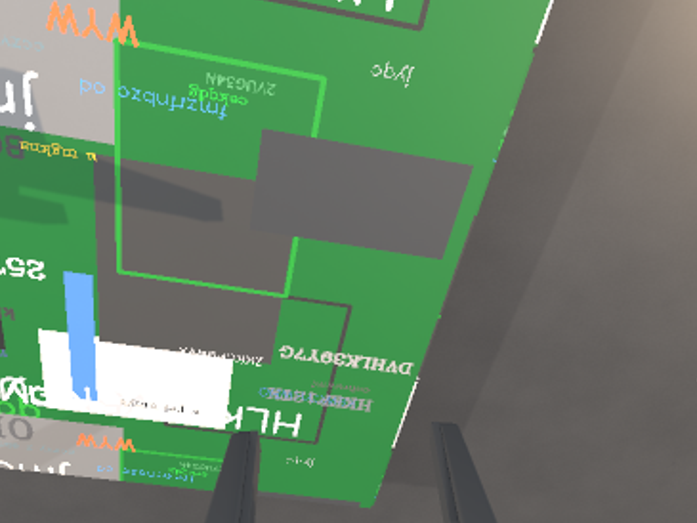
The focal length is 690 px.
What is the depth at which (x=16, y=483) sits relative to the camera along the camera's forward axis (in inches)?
10.07

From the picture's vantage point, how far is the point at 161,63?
150 mm

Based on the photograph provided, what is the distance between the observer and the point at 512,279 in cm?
20.2

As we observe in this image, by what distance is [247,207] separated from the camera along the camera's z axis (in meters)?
0.170

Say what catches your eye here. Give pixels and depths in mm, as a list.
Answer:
- book (203, 126): 158 mm

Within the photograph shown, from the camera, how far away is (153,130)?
158 millimetres

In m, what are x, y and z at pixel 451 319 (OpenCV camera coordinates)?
(0.032, 0.018, 0.211)

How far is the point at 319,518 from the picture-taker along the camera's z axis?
0.885ft

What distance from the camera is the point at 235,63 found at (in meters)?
0.150

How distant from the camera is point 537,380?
0.226 meters
